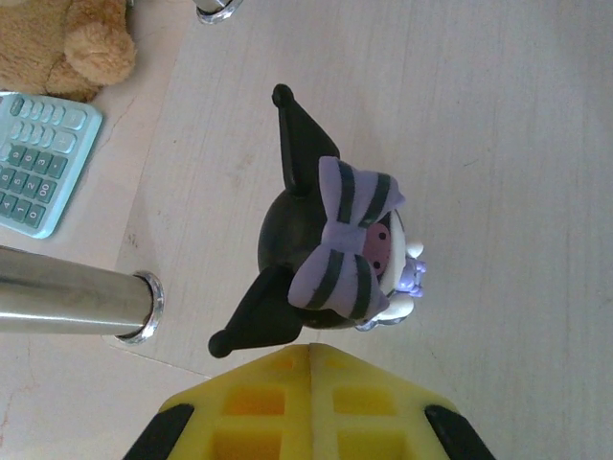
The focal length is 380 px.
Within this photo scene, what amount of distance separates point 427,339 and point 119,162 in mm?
276

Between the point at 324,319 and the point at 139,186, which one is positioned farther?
the point at 139,186

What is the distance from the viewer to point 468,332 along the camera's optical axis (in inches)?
4.16

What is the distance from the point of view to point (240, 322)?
78 millimetres

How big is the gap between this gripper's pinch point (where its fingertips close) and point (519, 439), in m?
0.056

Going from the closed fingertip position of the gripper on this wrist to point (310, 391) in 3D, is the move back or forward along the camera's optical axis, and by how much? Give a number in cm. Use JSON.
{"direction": "back", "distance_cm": 2.5}

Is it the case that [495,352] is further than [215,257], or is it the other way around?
[215,257]

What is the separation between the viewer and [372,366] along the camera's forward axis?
78 mm

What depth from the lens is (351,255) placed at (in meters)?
0.071

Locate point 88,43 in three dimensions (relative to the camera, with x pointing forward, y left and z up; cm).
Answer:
(28.3, 16.4, 14.2)

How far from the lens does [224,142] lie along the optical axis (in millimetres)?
166

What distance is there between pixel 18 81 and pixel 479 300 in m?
0.389

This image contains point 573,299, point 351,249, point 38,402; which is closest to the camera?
point 351,249

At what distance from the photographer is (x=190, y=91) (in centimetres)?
18.5

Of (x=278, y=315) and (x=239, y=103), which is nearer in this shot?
(x=278, y=315)

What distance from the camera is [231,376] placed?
0.244ft

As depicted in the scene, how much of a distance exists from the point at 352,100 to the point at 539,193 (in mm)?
73

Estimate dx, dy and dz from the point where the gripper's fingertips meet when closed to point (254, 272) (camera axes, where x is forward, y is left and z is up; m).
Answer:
(0.047, 0.020, 0.018)

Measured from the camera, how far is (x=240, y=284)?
0.142 metres

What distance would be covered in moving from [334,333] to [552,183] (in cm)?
7.8

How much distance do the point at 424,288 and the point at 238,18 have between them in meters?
0.157

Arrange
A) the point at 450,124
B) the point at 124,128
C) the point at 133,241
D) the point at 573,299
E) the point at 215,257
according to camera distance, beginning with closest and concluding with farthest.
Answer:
the point at 573,299, the point at 450,124, the point at 215,257, the point at 133,241, the point at 124,128

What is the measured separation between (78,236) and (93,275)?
0.189m

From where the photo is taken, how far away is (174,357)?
146 millimetres

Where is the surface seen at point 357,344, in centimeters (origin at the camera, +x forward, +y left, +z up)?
(11.8, -1.7, -3.6)

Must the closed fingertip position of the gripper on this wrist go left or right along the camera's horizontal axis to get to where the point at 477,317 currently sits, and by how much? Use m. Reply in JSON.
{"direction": "right", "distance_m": 0.047}

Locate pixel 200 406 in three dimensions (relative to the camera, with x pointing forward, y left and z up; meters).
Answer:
(0.064, 0.018, -0.030)
